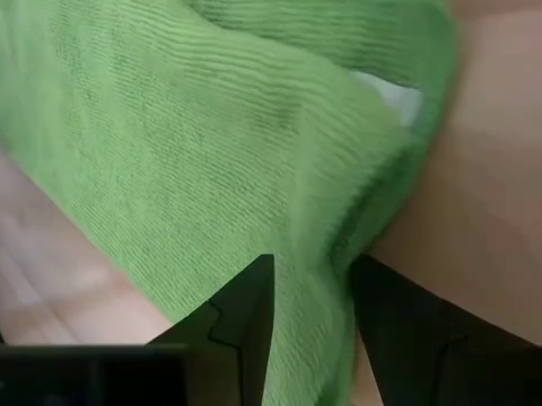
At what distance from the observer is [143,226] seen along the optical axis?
0.187m

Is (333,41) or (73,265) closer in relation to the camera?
(333,41)

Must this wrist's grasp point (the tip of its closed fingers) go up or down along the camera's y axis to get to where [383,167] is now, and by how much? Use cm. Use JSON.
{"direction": "up", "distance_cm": 2.8}

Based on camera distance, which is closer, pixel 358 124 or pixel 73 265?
pixel 358 124

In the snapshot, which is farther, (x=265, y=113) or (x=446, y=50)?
(x=265, y=113)

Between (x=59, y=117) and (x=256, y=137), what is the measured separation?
0.179m

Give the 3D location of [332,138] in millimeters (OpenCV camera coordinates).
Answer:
(17, -18, 100)

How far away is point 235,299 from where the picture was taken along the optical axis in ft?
0.250

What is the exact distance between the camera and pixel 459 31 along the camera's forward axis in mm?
80

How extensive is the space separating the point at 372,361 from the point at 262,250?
2.14 inches

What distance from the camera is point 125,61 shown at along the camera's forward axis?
172mm

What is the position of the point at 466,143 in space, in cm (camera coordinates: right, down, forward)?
(4.5, -1.4, 8.3)

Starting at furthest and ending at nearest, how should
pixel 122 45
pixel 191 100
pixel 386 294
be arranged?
pixel 122 45 > pixel 191 100 > pixel 386 294

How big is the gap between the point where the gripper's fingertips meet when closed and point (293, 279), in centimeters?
1.5

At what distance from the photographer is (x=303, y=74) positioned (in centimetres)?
10.5

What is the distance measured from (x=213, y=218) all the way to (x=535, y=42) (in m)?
0.114

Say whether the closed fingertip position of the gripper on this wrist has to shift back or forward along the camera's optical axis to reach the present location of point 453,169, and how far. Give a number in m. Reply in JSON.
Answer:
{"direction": "back", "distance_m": 0.023}

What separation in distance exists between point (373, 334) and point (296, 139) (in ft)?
0.193

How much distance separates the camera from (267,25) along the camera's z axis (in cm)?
11.5

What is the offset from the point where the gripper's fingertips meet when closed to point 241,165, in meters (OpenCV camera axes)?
(-0.025, -0.032, 0.023)

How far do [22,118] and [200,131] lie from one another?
0.753 feet

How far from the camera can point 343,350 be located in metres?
0.110

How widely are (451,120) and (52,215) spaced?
297 mm

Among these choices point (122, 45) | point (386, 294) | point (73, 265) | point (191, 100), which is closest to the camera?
point (386, 294)

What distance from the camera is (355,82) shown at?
0.097 meters

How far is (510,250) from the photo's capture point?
80mm

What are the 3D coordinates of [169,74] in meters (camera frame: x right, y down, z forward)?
(-0.040, -0.051, 0.149)
